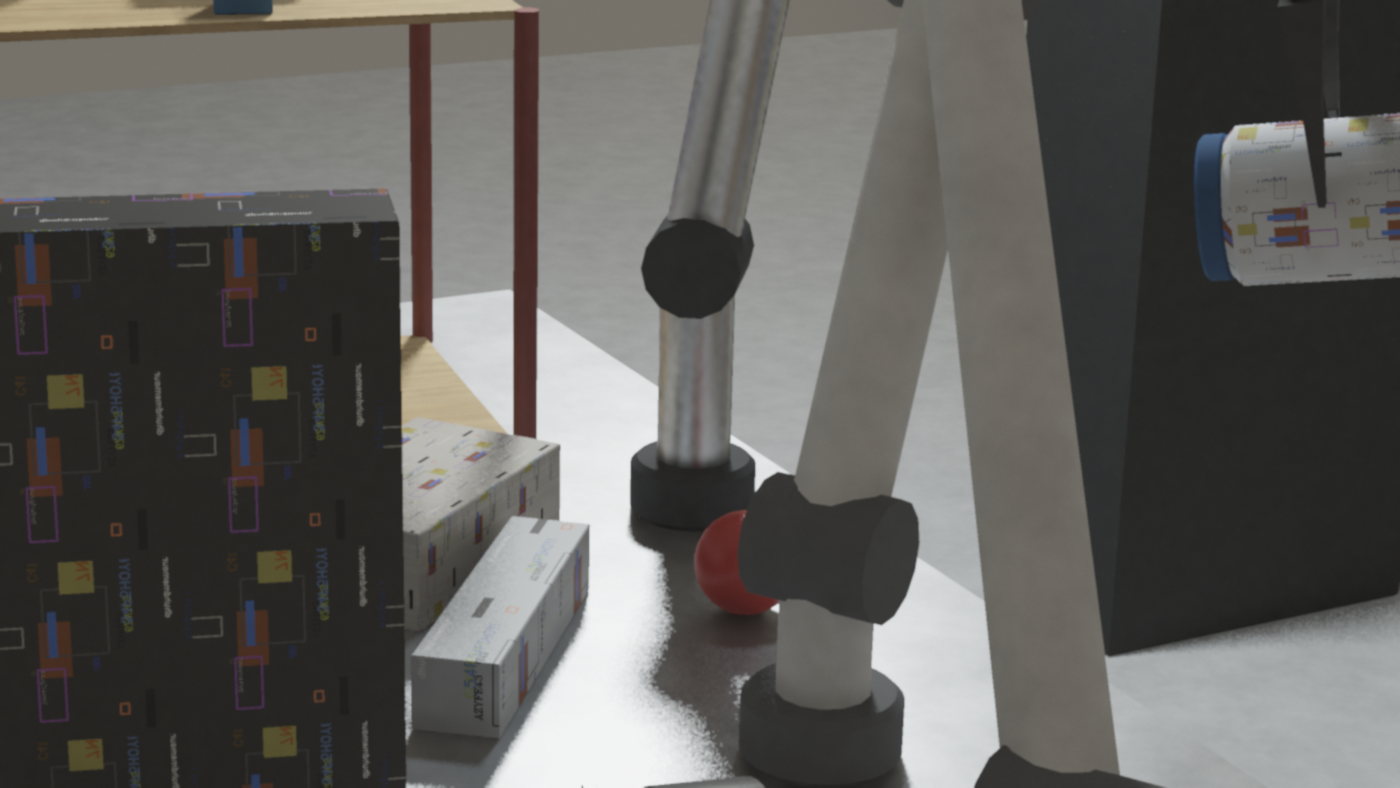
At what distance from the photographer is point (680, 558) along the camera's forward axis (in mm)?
1521

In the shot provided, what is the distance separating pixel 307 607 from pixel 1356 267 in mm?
627

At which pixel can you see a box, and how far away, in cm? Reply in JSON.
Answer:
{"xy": [500, 628], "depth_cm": 132.3}

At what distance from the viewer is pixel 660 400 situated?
156.1 centimetres

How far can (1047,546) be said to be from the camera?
3.521 feet

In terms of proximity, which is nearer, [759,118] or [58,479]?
[58,479]

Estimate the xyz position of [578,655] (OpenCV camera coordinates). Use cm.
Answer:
(-6.4, 13.7, 139.1)

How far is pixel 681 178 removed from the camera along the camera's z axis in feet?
4.97

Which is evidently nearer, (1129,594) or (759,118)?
(759,118)

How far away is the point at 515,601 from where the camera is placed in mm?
1356

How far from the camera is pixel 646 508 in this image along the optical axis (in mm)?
1564

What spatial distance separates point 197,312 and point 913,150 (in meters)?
0.34

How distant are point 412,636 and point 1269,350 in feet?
6.84

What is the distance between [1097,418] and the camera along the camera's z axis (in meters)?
3.28

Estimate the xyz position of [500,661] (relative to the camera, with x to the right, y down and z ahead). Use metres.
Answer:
(-0.097, 0.130, 1.287)

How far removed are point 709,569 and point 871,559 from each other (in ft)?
0.72

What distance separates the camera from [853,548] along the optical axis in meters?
1.22
